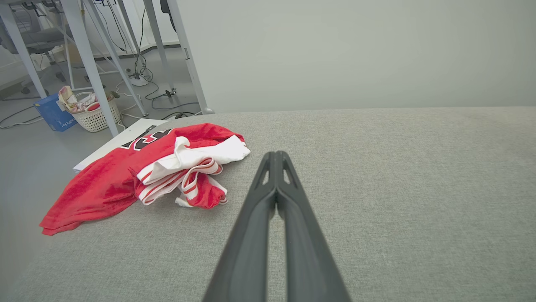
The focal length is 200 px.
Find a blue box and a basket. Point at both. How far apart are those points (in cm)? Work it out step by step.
Blue box: pixel (56, 115), depth ~ 117.8 cm
Basket: pixel (90, 118), depth ~ 113.7 cm
Gap across the image ~ 26.1 cm
Depth gap = 117.8 - 113.7 = 4.1 cm
Straight-line distance = sqrt(gap across the image**2 + depth gap**2) = sqrt(26.1**2 + 4.1**2) = 26.4 cm
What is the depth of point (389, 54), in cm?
55.1
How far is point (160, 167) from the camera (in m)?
0.229
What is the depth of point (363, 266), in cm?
19.5
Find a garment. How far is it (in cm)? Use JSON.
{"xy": [166, 160], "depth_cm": 22.8}
